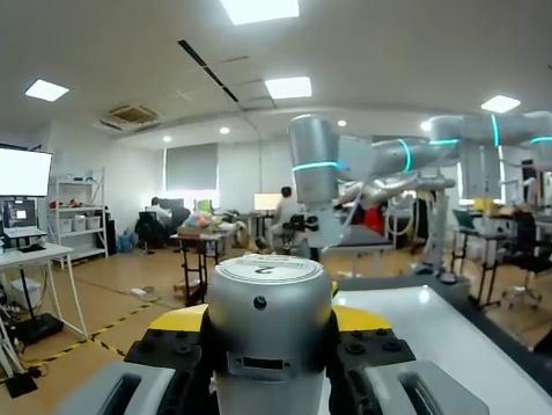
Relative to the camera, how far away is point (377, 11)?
4.903ft

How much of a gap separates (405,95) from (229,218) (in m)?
3.960

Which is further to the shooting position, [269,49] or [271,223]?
[271,223]

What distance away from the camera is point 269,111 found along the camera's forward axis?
155.31 inches

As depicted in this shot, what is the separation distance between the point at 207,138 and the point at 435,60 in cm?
444.6

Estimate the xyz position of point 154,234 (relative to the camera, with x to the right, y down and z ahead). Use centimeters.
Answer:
(-256.9, 58.7, 472.4)

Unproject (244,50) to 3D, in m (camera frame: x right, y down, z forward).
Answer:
(-0.334, -1.683, 2.231)

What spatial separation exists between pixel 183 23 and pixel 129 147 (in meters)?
4.050

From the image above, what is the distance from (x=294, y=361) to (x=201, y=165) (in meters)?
5.379

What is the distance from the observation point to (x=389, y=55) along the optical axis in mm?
2191

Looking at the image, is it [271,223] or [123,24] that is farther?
[271,223]

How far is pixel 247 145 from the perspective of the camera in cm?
504.5

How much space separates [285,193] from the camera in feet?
15.337

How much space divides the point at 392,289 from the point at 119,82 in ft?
11.528

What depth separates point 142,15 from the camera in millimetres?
1378

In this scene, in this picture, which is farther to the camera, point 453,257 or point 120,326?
point 453,257

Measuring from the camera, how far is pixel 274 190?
5010 mm

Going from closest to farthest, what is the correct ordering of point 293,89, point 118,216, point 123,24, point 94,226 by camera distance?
point 123,24
point 293,89
point 94,226
point 118,216

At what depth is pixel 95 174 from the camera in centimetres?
394.8

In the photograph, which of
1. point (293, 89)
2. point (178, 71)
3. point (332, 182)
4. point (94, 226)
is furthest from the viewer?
point (94, 226)

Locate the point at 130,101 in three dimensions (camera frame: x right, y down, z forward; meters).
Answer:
(-2.254, -1.627, 3.044)

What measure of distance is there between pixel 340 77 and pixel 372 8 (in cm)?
139.0

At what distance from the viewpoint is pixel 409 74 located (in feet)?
8.341
